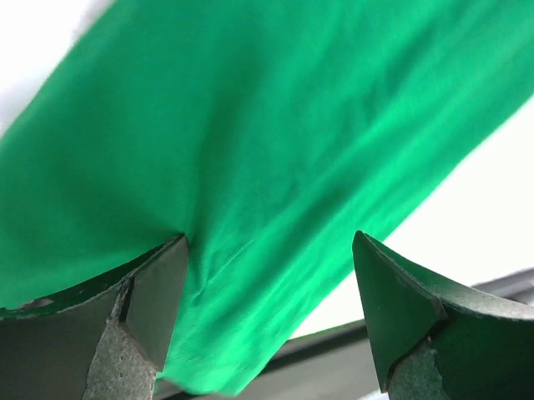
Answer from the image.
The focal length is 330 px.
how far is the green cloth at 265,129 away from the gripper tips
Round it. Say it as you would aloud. Five centimetres
